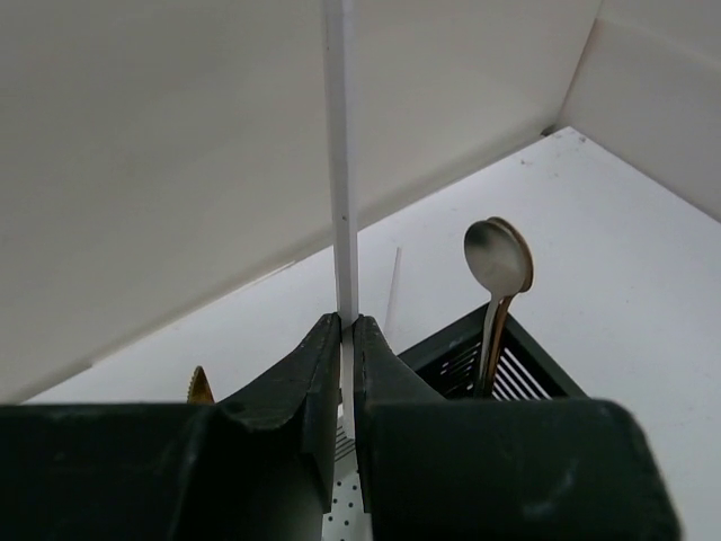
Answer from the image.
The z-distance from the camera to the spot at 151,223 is 36.2 cm.
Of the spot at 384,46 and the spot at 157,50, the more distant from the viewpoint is the spot at 384,46.
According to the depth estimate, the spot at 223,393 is 40.3 cm from the camera.
